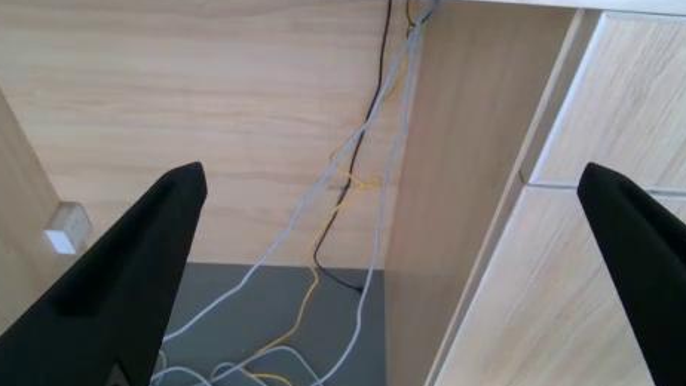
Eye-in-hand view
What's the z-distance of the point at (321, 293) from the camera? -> roughly 1.158 m
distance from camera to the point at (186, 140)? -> roughly 0.948 m
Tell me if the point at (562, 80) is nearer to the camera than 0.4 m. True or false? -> true
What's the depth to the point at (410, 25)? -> roughly 0.726 m
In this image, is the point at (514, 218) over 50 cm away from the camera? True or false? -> false
